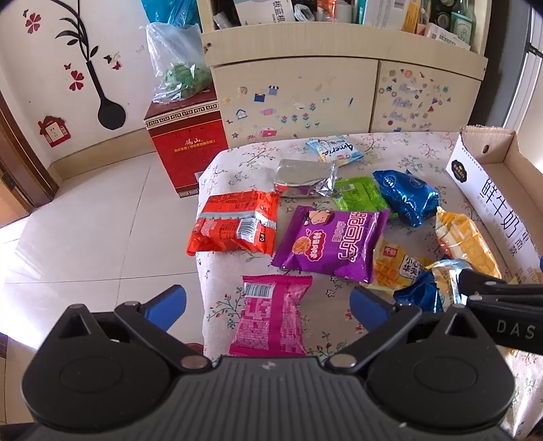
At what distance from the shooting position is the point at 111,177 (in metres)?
0.902

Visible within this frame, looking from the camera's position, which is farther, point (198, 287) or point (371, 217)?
point (198, 287)

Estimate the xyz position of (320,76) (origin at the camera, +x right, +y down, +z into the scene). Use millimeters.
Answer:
(83, -242, 346)

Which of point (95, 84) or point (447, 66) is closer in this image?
point (447, 66)

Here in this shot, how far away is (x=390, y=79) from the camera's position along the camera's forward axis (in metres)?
0.345

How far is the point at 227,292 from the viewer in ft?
0.871

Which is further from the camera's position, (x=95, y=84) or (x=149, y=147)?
(x=149, y=147)

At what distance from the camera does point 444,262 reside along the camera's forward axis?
187 mm

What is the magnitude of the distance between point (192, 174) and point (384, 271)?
0.609m

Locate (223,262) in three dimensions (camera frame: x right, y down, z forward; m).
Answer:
(-0.053, 0.040, 0.290)

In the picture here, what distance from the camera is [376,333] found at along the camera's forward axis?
0.234 feet

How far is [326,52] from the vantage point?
31.2cm

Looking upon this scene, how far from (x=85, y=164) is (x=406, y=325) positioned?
129.4 centimetres

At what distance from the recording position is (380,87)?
1.178 feet

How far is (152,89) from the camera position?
0.752 meters

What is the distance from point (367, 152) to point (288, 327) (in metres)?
0.323

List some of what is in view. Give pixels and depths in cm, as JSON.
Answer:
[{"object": "pink packet", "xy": [271, 315], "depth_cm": 21.8}, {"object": "red packet", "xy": [234, 227], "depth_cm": 27.5}, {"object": "floral-cloth table", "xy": [237, 163], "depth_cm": 40.3}, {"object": "purple packet", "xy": [333, 244], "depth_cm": 24.4}, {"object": "red carton", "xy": [186, 142], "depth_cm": 61.7}, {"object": "cream cabinet", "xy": [295, 98], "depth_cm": 37.8}]

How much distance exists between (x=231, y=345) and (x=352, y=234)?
159 millimetres
